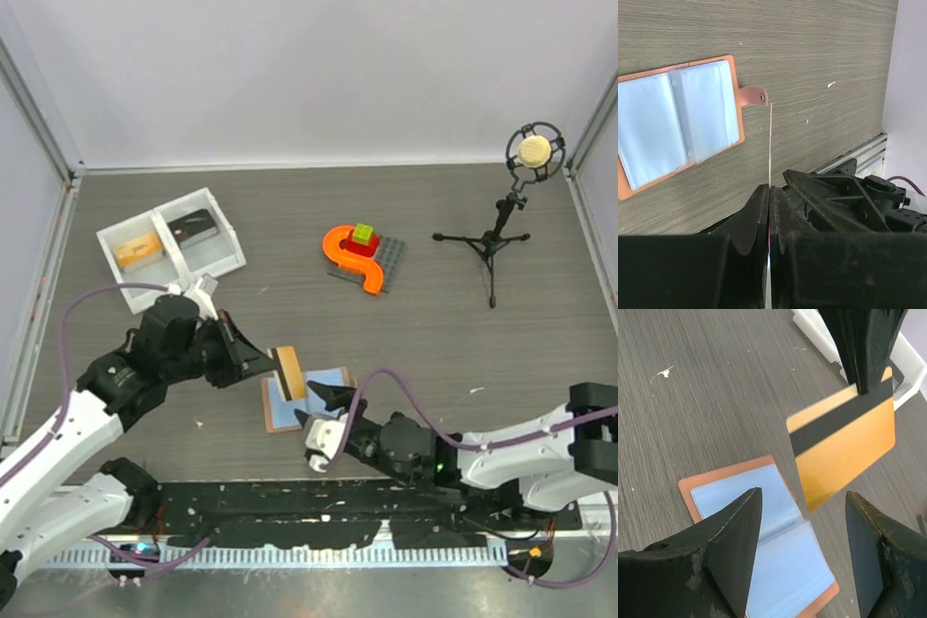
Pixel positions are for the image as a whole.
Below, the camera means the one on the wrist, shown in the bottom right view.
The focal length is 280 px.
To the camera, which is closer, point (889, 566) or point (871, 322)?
point (889, 566)

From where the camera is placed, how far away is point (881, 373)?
0.145m

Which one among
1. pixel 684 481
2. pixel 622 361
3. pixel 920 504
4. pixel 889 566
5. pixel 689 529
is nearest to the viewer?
pixel 889 566

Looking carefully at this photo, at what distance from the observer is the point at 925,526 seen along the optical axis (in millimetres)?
392

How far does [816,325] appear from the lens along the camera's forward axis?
437 mm

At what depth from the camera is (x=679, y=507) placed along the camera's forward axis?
9.48 inches

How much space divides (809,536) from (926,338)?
640mm

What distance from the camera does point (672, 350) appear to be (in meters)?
0.314

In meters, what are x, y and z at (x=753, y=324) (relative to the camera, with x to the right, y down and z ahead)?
(-0.028, -0.203, 0.413)

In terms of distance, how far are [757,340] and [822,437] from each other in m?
0.313

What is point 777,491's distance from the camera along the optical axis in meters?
0.290

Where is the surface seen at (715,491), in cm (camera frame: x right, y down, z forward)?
(-5.0, 2.5, 25.7)

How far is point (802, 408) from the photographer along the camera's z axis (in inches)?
15.06

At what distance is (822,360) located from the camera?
47.1 centimetres

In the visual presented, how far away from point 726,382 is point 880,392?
220mm

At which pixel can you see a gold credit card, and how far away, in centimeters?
(843, 447), 14.6 centimeters
